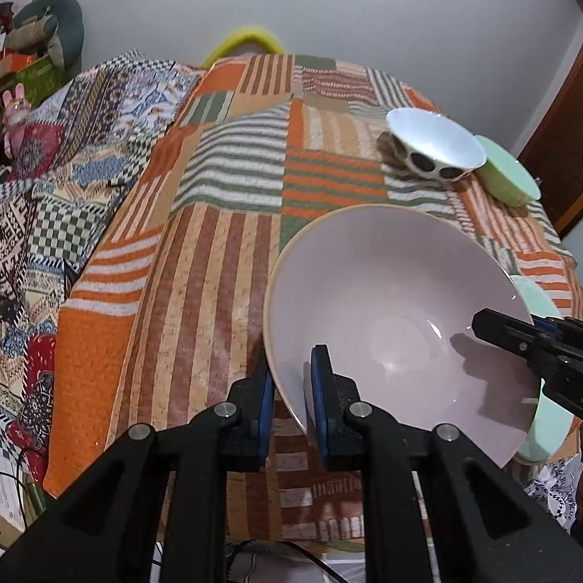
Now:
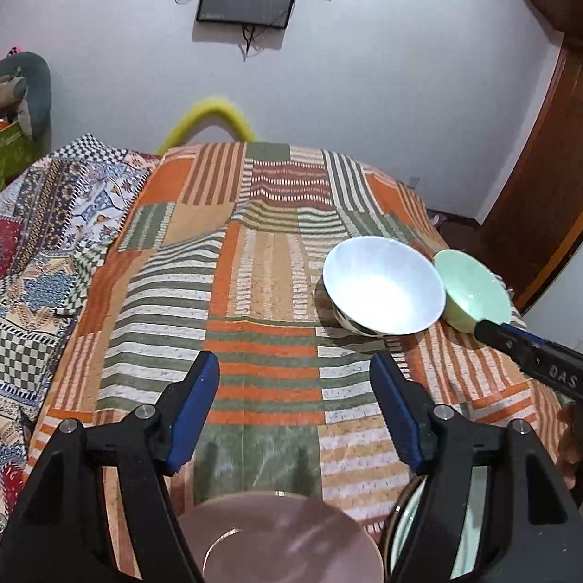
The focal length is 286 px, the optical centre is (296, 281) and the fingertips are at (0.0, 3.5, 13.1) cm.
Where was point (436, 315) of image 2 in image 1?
[479, 164]
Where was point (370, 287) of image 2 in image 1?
[426, 139]
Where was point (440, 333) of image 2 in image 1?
[483, 195]
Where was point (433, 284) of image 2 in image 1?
[476, 149]
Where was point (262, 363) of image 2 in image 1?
[338, 181]
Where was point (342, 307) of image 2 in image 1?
[407, 141]
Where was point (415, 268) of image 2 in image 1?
[460, 137]
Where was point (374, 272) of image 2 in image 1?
[427, 133]
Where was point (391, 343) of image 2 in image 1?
[445, 183]
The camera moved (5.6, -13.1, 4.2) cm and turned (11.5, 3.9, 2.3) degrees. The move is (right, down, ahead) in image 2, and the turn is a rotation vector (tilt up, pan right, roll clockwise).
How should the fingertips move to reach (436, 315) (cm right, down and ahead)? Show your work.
Same point in image 1: (479, 164)
Lens distortion: too large to triangulate
Depth ≈ 27.9 cm
Right of the camera ≈ 14.9 cm
Down from the camera ≈ 3.6 cm
From the fingertips = (right, down, depth) − fingertips = (14.9, 3.6, 27.9) − (0.0, 3.5, 13.1) = (14.9, 0.1, 14.8) cm
Is that point where the fingertips would close? no
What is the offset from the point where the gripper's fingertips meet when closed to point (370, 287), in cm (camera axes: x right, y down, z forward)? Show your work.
Same point in image 1: (426, 139)
Lens distortion: too large to triangulate
Depth ≈ 35.4 cm
Right of the camera ≈ 9.3 cm
Down from the camera ≈ 0.8 cm
From the fingertips = (right, down, depth) − fingertips = (9.3, 0.8, 35.4) − (0.0, 3.5, 13.1) = (9.3, -2.7, 22.3) cm
Is that point where the fingertips would close? no
